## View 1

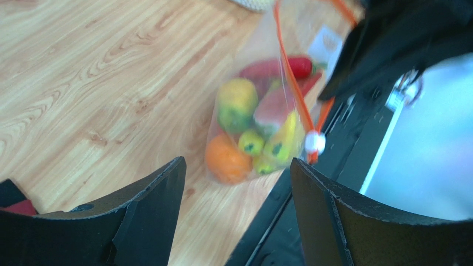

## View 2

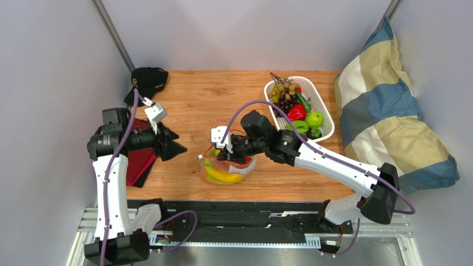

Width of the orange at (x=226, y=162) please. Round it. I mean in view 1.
0.07 m
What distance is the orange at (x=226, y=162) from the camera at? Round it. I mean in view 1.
0.32 m
